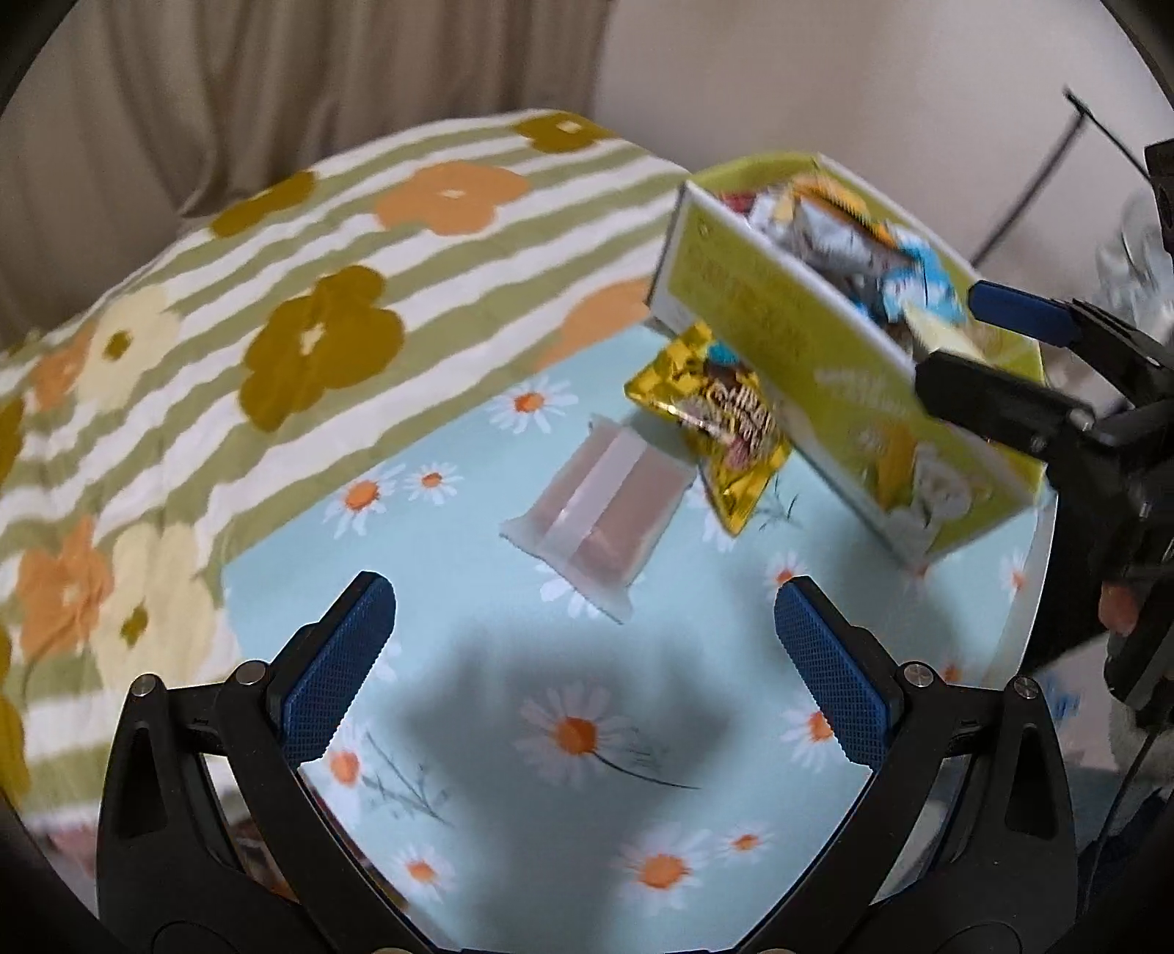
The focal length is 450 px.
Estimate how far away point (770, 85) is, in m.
0.709
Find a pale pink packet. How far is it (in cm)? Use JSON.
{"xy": [596, 525], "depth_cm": 23.4}
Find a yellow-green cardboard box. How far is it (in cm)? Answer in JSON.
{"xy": [927, 485], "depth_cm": 22.2}
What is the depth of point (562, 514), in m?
0.235
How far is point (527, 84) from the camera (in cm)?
103.3
